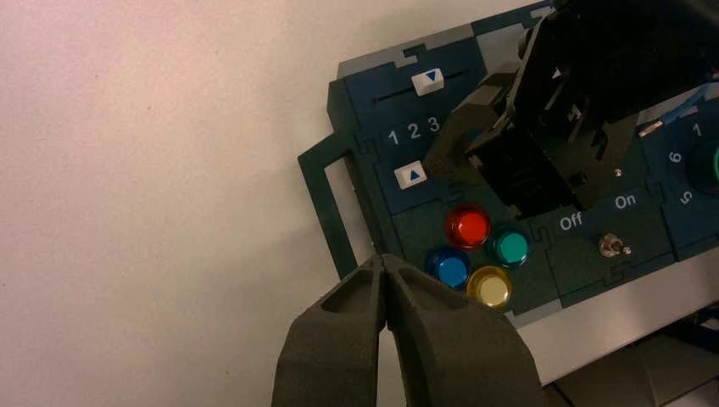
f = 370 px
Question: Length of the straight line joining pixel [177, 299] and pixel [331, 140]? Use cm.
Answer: 20.6cm

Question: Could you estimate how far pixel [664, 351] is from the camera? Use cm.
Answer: 52.7cm

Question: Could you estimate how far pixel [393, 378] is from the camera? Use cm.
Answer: 34.8cm

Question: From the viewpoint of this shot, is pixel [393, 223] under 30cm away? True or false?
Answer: true

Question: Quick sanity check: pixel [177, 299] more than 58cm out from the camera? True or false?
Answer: false

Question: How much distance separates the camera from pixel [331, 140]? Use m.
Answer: 0.248m

